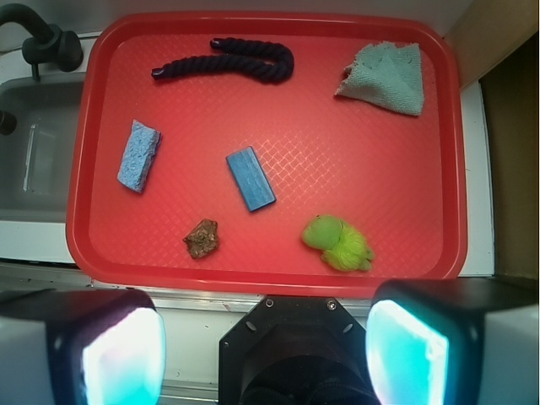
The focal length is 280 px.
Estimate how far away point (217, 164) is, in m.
0.302
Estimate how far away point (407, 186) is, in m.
0.290
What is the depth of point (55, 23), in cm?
31.2
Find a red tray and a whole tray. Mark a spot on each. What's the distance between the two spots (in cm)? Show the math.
Red tray: at (278, 261), depth ≈ 28.9 cm
Whole tray: at (278, 143), depth ≈ 30.1 cm
Offset in the image plane ≈ 12.6 cm
Depth offset = 30.1 - 28.9 = 1.2 cm
Distance = sqrt(offset in the image plane^2 + depth offset^2) = sqrt(12.6^2 + 1.2^2) = 12.7 cm
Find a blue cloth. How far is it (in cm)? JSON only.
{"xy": [386, 76], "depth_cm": 29.1}
